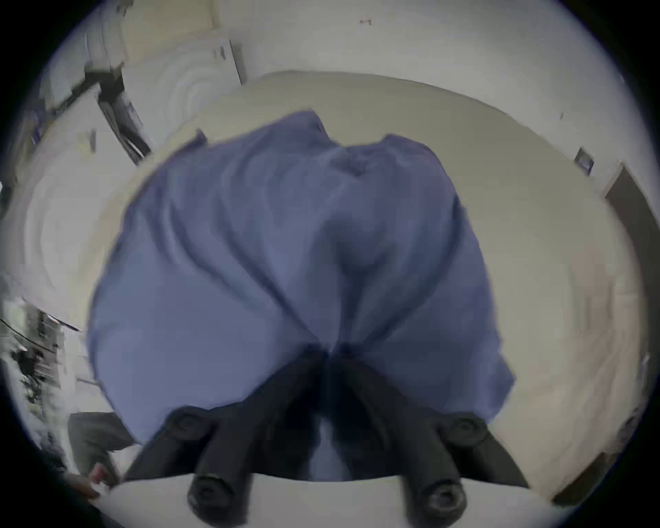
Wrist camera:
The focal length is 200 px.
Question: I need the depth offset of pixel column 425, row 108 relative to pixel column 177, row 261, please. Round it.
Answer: 0.14 meters

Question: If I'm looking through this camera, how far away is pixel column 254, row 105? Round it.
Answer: 0.34 meters

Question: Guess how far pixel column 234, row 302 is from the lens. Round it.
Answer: 0.15 meters

